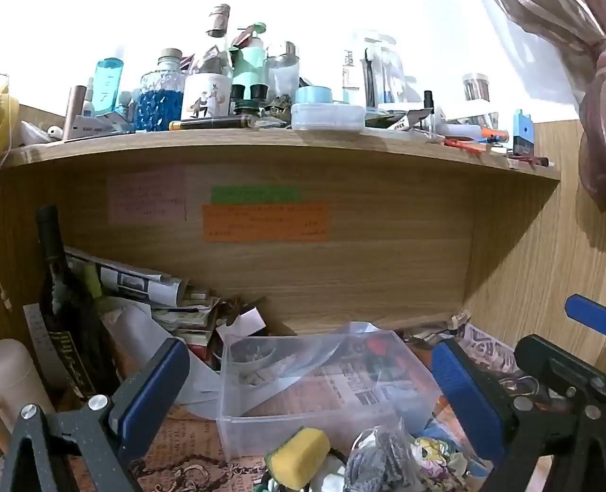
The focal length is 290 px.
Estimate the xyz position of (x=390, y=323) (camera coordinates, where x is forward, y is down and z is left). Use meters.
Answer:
(0.549, 0.155, -0.175)

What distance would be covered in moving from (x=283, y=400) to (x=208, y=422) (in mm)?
112

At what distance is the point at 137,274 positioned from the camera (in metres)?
0.33

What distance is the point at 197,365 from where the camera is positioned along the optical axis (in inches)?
14.61

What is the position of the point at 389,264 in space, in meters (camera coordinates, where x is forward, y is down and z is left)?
(0.522, 0.033, -0.160)

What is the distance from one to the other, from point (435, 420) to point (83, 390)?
1.466 ft

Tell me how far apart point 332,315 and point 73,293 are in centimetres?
42.4

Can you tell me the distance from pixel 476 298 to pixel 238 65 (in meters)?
0.60

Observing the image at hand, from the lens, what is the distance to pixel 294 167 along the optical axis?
0.46 m

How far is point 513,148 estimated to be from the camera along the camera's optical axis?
35.1cm

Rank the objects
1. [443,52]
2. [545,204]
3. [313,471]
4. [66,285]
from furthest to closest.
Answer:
[443,52]
[545,204]
[66,285]
[313,471]

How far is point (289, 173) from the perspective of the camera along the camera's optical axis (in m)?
0.46

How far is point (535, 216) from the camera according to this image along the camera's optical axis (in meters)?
0.36

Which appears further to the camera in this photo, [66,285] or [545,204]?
[545,204]

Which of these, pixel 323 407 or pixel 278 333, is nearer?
pixel 323 407

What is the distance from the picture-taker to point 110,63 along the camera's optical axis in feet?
0.90

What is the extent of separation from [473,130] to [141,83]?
408mm

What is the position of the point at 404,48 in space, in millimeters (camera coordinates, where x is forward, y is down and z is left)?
(454, -396, -198)

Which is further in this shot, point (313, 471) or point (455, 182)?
point (455, 182)

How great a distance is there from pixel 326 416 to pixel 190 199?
0.37 meters

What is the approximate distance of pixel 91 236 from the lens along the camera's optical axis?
41.7 centimetres

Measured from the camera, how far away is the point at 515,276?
411 millimetres

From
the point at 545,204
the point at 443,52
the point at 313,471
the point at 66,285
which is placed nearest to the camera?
the point at 313,471
